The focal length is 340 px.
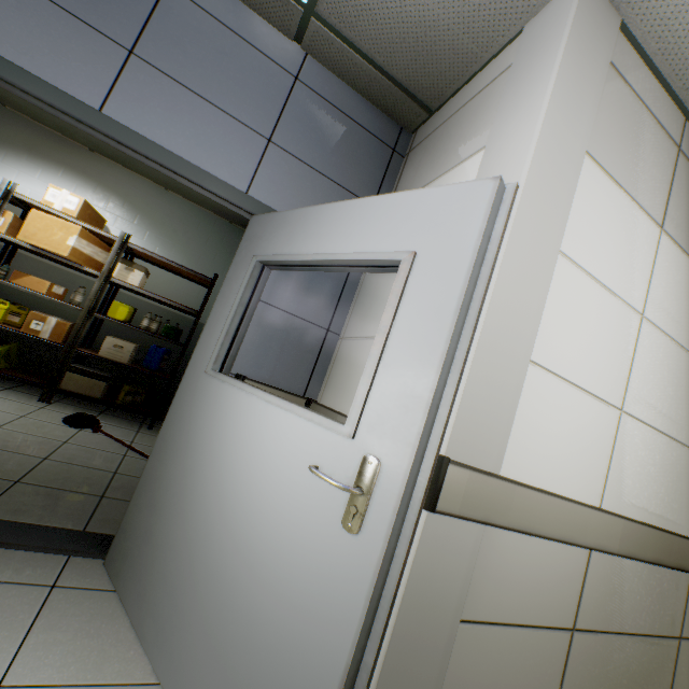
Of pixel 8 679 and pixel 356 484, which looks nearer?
pixel 356 484

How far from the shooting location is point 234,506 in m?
1.33

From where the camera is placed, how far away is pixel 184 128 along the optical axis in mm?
1998

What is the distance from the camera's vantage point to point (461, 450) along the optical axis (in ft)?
3.94

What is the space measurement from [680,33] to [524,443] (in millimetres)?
2006

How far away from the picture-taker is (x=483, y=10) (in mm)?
1748

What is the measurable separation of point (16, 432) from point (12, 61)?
2.81m

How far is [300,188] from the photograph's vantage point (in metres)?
2.29

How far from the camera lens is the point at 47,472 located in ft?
8.29

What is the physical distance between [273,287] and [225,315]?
0.46m

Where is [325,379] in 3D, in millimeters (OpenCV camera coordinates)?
(-128, 237, 2338)

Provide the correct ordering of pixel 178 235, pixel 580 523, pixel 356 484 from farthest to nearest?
pixel 178 235 > pixel 580 523 > pixel 356 484

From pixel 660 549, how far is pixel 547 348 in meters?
1.27

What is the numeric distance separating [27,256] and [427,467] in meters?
5.95

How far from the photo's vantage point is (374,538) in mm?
960

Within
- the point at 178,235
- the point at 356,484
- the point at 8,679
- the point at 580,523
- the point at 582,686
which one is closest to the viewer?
the point at 356,484

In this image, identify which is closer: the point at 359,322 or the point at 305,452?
the point at 305,452

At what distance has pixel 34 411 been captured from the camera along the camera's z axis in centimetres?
368

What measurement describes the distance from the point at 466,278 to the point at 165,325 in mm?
4653

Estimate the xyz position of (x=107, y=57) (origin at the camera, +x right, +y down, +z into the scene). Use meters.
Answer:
(-1.27, -1.53, 1.84)

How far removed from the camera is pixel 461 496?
1.18 meters

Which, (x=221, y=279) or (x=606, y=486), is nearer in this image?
(x=606, y=486)

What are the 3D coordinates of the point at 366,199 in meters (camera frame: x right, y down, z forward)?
(0.09, -0.62, 1.47)
